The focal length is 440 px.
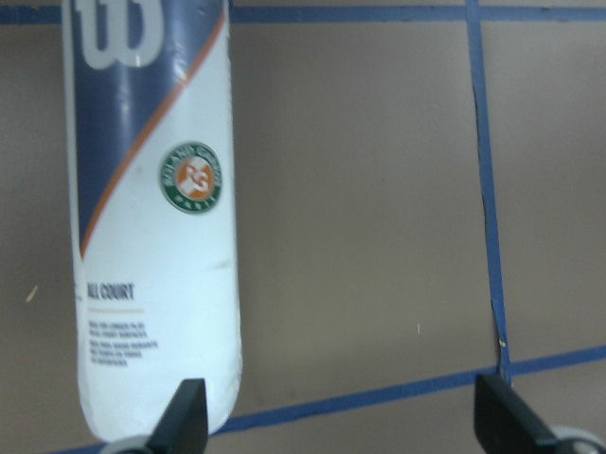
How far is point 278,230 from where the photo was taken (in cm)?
26.5

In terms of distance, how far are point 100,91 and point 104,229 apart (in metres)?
0.054

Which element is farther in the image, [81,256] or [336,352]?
[336,352]

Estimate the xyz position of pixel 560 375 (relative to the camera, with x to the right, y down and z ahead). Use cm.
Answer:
(18.4, 10.6, 31.4)

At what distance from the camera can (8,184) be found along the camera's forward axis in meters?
0.231

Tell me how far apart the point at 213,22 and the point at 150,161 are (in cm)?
6.6

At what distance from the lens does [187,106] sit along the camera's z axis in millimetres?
180

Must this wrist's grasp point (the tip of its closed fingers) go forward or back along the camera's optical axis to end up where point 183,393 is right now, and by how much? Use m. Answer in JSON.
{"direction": "back", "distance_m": 0.026}

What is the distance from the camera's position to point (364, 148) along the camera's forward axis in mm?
276

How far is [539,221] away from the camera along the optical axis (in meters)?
0.307

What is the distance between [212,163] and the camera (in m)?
0.189

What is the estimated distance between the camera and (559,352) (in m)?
0.314

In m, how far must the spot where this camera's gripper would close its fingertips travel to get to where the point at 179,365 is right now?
0.067

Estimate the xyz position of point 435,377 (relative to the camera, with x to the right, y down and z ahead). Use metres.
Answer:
(0.087, 0.099, 0.292)

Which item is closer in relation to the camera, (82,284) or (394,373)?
(82,284)

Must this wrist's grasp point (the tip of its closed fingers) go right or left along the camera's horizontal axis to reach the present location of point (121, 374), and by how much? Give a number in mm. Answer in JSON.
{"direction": "left", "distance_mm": 85}

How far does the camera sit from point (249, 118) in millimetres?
259

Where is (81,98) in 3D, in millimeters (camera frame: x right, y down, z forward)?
(-87, -51, 172)

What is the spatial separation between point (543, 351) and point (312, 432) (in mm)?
174

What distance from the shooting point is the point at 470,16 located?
0.291 m

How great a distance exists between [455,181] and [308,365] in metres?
0.154

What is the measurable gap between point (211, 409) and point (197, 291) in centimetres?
5.4

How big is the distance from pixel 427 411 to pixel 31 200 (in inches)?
10.67

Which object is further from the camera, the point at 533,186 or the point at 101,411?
the point at 533,186

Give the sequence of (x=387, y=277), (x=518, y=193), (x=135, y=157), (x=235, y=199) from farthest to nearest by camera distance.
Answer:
(x=518, y=193) → (x=387, y=277) → (x=235, y=199) → (x=135, y=157)

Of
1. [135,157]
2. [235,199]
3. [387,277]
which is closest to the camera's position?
[135,157]

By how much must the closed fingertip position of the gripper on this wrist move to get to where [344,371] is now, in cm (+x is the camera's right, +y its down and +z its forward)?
(1.3, 3.2, 11.6)
